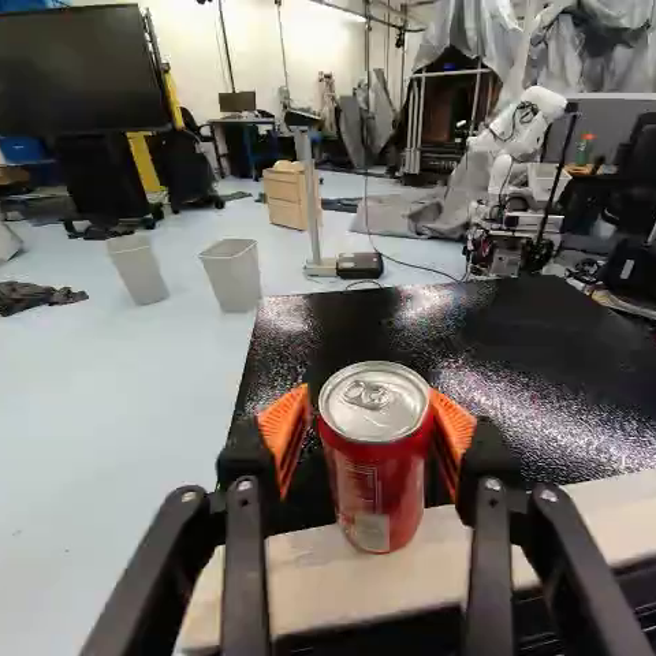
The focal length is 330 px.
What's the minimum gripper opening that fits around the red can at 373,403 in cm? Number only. 4.8
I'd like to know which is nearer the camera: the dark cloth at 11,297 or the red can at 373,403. red can
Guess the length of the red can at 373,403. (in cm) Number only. 10.9
